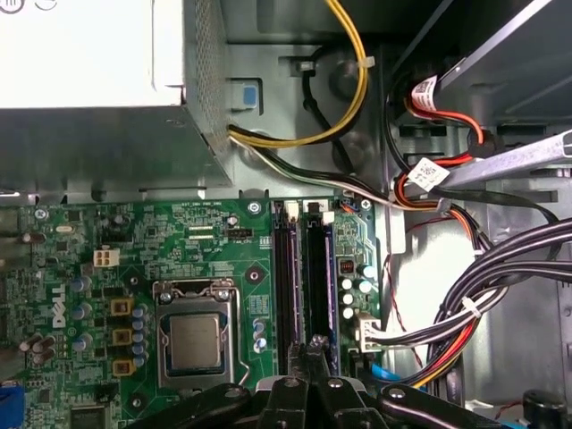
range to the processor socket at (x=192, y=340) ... 22 cm
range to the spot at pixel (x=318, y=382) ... 11 cm
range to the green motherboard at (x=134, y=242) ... 22 cm
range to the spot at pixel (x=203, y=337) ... 22 cm
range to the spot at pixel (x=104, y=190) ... 23 cm
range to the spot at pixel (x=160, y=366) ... 22 cm
